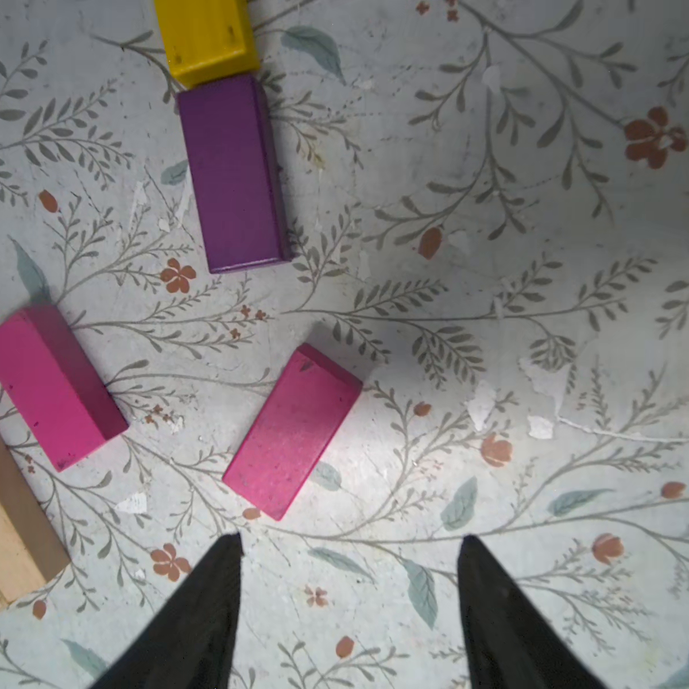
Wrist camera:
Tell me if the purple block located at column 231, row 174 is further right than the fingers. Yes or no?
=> No
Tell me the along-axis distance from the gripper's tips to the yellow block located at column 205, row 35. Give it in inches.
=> 3.9 inches
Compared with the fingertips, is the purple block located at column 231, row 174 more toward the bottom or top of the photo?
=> Top
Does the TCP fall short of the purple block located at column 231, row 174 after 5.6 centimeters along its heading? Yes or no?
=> Yes
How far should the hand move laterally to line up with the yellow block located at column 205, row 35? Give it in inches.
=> 2.0 inches left
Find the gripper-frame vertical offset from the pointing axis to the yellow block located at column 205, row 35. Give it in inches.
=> 4.5 inches up
